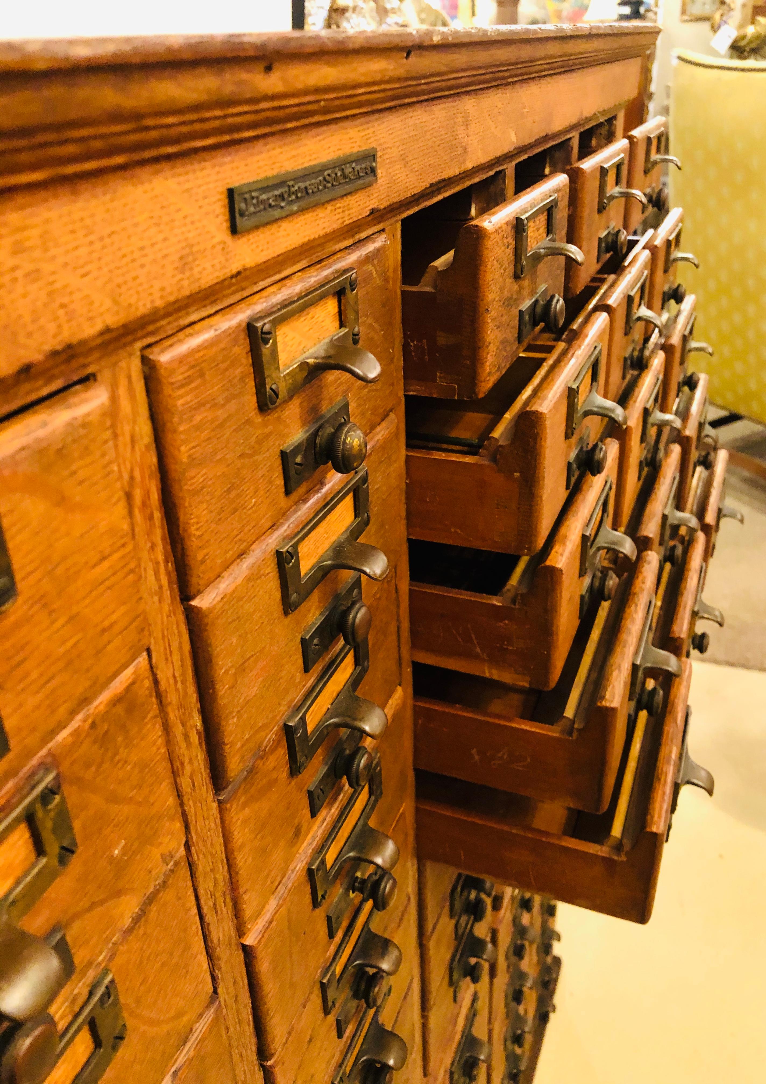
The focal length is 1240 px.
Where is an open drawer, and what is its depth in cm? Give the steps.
Pixel: (566, 836)
Opposite edges: (421, 855), (673, 799)
Span in the image = sqrt((673 - 421)**2 + (855 - 799)**2) = 258 px
Real span ~ 16.4 cm
Distance = focal length * real span / span in the image = 1240 * 16.4 / 258 = 78.8 cm
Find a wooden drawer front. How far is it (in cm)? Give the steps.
Pixel: (271, 636)
Opposite edges: (213, 776), (398, 425)
Span in the image = sqrt((398 - 213)**2 + (776 - 425)**2) = 397 px
Real span ~ 16.5 cm
Distance = focal length * real span / span in the image = 1240 * 16.5 / 397 = 51.5 cm
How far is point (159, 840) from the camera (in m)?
0.47
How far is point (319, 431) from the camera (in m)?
0.53
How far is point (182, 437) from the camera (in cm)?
44.2
